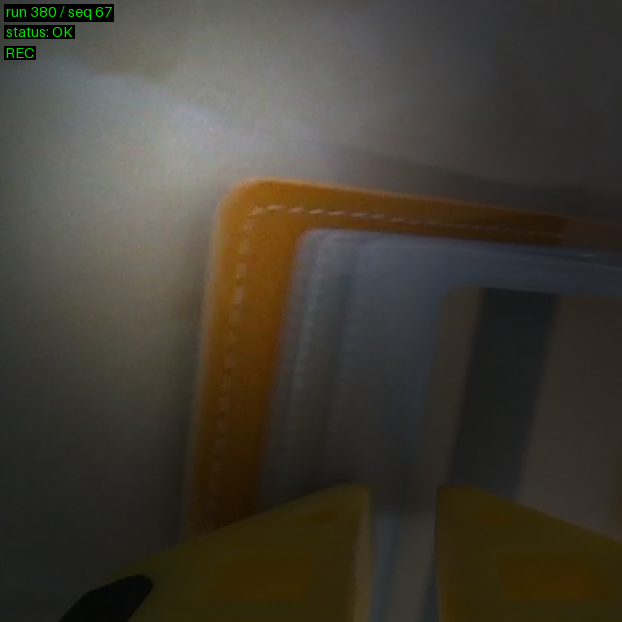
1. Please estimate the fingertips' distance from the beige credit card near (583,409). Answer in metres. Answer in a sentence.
The beige credit card near (583,409) is 0.041 metres away.
